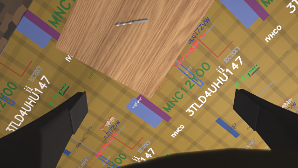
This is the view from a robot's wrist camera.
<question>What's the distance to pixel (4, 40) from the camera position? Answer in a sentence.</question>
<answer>Looking through the camera, pixel (4, 40) is about 96.1 cm away.</answer>
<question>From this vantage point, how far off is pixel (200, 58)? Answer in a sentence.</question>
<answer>Seen from the camera, pixel (200, 58) lies at a depth of 38.4 cm.</answer>
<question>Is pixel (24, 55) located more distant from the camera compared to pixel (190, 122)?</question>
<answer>No</answer>
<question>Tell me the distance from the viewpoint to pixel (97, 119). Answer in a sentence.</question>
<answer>Measured from the camera, pixel (97, 119) is 41.7 cm away.</answer>
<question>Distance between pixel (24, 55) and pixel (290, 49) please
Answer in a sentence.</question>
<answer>Between pixel (24, 55) and pixel (290, 49), the distance is 52.5 cm.</answer>
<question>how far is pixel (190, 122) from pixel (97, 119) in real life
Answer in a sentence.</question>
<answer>As the crow flies, pixel (97, 119) to pixel (190, 122) is 20.6 cm.</answer>
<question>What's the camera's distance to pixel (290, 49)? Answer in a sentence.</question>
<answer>From the look of it, pixel (290, 49) is 38.7 cm from the camera.</answer>
